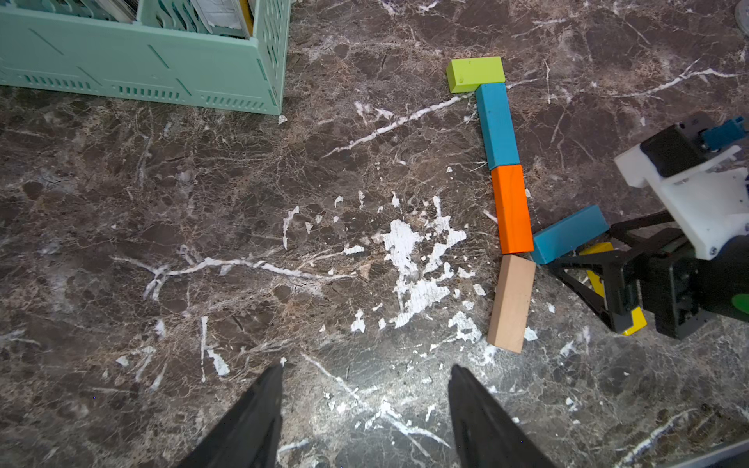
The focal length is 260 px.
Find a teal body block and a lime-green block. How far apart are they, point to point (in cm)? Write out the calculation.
Teal body block: at (492, 103), depth ≈ 29.2 cm
Lime-green block: at (469, 72), depth ≈ 29.3 cm
Gap in the image plane ≈ 4.2 cm
Depth gap = 29.3 − 29.2 = 0.1 cm
Total distance = √(gap in the image plane² + depth gap²) = √(4.2² + 0.1²) = 4.2 cm
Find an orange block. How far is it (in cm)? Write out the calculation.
Position in the image: (513, 217)
Edges: (506, 166), (518, 252)
Apparent span = √((518 − 506)² + (252 − 166)²) = 87 px
Actual span ≈ 8.8 cm
Depth = focal length × actual span ÷ apparent span = 260 × 8.8 ÷ 87 = 26.3 cm
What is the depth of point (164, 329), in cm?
24.4
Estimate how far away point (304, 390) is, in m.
0.251
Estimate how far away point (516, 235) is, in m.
0.278
